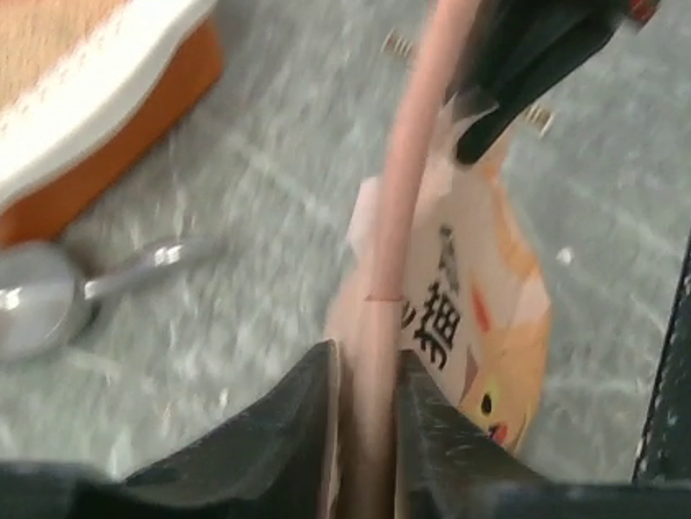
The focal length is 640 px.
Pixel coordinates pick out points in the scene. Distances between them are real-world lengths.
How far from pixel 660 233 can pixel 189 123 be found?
1.188 feet

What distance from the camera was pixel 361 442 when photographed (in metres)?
0.127

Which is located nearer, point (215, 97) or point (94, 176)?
point (94, 176)

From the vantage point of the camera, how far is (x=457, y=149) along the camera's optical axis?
263 mm

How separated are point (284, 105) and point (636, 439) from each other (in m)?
0.349

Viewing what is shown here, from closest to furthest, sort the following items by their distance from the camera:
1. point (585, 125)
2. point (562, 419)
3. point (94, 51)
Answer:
point (562, 419), point (94, 51), point (585, 125)

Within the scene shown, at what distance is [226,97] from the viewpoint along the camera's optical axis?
1.730ft

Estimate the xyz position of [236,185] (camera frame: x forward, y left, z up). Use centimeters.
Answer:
(49.0, 8.1, 5.5)

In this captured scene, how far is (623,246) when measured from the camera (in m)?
0.410

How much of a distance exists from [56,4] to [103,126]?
25.6cm

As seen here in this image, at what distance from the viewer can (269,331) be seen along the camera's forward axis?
43.6cm

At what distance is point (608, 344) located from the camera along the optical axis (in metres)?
0.387

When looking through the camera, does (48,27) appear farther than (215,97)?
Yes

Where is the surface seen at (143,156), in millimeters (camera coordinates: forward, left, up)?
(519, 158, 81)

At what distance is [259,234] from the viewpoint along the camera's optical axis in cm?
46.9

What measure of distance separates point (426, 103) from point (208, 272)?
0.343 meters

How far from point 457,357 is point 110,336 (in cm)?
29.2

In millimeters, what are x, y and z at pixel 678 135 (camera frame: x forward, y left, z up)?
(435, -233, 87)

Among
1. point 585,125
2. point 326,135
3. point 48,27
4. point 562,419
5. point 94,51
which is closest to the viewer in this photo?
point 562,419

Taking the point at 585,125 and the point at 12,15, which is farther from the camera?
the point at 12,15

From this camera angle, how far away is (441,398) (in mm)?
107

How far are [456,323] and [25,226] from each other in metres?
0.337

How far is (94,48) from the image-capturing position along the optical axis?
421 millimetres
